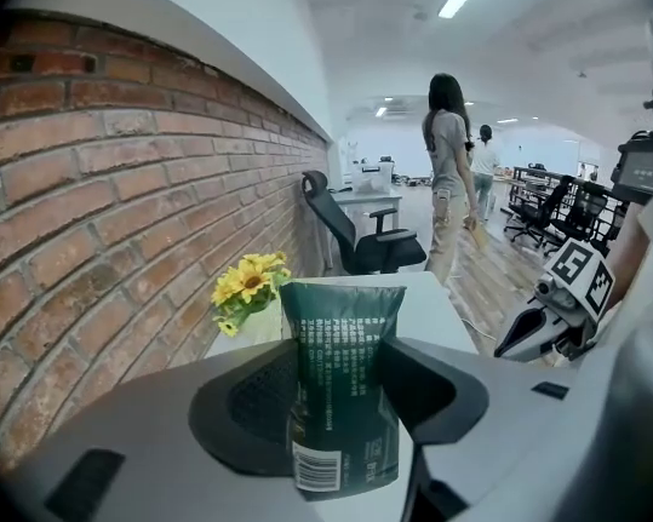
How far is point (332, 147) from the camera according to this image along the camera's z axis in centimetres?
261.6

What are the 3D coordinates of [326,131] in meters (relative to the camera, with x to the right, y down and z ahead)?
(-0.020, -1.406, 1.718)

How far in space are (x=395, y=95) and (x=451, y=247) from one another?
2.851 m

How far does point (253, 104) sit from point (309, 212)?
904 mm

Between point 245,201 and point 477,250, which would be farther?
point 477,250

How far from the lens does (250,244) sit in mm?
619

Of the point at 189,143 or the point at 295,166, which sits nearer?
the point at 189,143

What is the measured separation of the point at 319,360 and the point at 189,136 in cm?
54.0

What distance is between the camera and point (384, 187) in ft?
5.353

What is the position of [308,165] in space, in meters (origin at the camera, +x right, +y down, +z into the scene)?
(-0.167, -0.830, 1.468)

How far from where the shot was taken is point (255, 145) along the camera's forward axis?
2.091 feet

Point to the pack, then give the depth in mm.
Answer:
[341,384], 86 mm

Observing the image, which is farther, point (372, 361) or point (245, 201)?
point (245, 201)

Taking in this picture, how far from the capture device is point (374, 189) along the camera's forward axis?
5.464 ft

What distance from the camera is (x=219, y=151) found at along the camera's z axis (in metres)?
0.448

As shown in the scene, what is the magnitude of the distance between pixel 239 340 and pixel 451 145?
1.327 m

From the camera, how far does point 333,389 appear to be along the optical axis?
0.086 metres

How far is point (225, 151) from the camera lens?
1.557 feet
